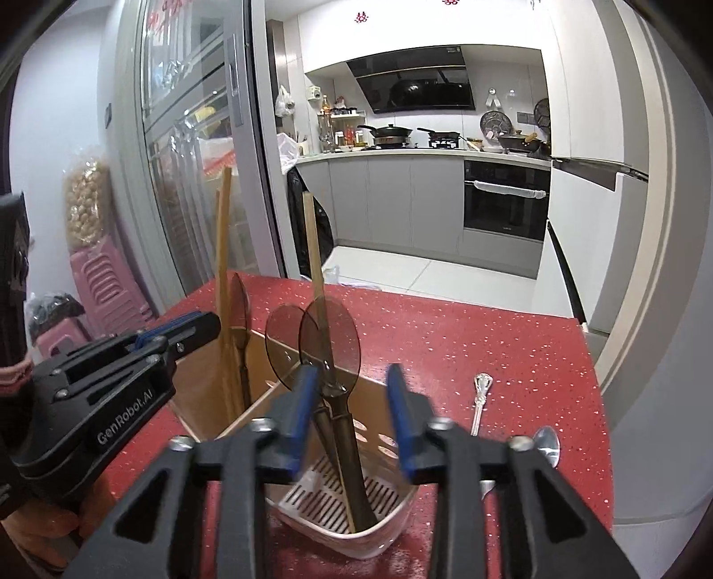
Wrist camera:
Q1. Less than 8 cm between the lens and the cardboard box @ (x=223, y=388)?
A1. No

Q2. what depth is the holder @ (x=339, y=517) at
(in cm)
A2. 15.5

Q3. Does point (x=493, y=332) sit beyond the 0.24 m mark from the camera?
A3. Yes

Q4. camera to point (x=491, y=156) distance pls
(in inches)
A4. 51.2

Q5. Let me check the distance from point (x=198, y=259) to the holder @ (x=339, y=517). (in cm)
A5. 84.3

